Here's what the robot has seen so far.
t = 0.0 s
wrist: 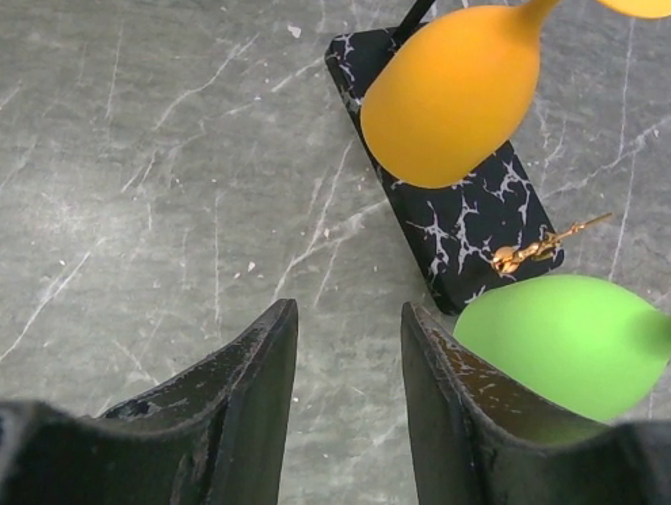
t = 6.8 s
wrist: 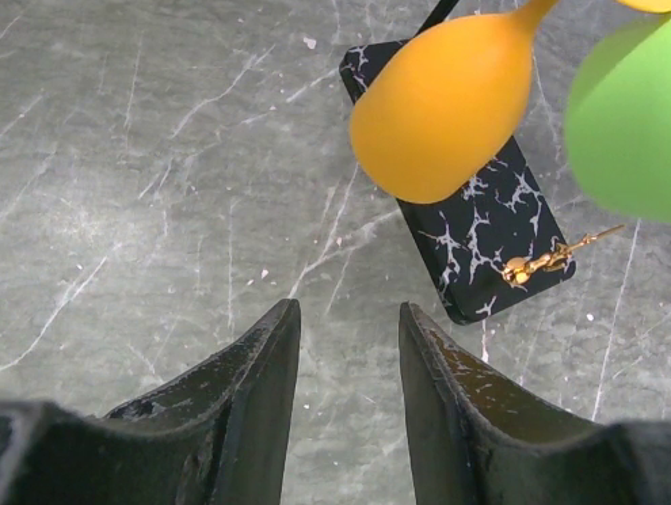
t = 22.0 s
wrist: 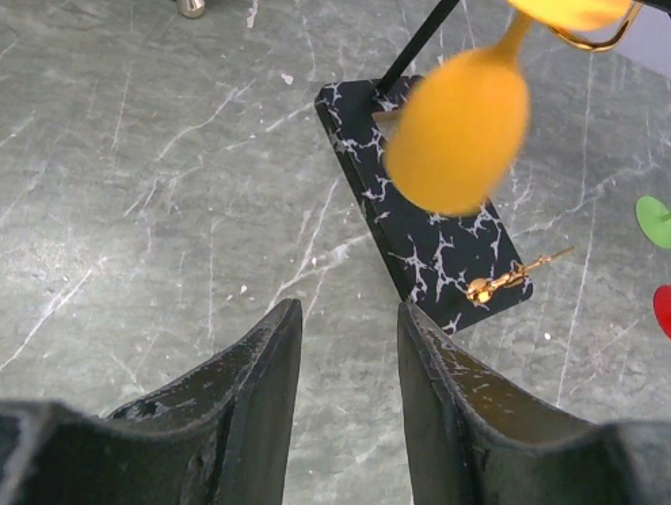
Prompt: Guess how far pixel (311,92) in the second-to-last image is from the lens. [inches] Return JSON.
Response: {"value_in": 18}

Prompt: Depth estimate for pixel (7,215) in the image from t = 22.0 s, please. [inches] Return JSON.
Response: {"value_in": 15}

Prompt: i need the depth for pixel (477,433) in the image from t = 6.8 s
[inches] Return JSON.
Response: {"value_in": 3}

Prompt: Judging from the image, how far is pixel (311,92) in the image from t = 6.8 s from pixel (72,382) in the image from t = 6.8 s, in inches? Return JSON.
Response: {"value_in": 11}

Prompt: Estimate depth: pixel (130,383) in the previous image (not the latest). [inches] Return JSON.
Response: {"value_in": 14}

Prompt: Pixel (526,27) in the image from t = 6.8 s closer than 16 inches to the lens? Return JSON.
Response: {"value": true}

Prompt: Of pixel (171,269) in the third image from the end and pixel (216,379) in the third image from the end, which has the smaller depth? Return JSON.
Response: {"value": "pixel (216,379) in the third image from the end"}

